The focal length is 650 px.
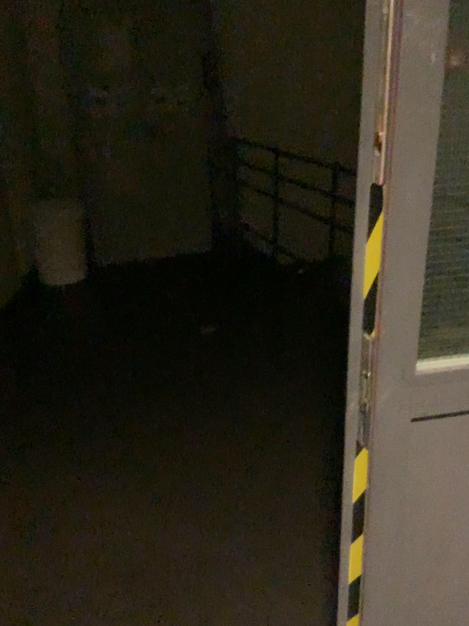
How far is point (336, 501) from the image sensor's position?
1.14 meters

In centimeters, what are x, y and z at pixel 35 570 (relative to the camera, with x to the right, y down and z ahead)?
(-64, 82, 208)

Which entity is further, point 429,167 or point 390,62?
point 429,167

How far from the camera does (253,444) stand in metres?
2.73

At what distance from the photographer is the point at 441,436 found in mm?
1068

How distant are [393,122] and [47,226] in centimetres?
415

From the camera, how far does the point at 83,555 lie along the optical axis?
2136 millimetres

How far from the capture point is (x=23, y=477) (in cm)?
256

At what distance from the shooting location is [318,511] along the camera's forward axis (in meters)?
2.35

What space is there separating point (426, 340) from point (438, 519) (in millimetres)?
343

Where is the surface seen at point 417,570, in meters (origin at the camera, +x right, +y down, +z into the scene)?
(0.33, 0.46, 1.16)

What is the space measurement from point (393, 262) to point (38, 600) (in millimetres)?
1622

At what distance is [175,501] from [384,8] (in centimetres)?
196

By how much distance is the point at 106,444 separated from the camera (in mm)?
2772

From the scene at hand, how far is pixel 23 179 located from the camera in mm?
4956

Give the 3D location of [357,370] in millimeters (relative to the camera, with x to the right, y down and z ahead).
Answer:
(196, 91, 1023)

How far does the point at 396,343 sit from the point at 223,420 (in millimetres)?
2022

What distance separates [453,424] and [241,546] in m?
1.29

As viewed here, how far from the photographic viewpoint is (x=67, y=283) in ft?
15.6
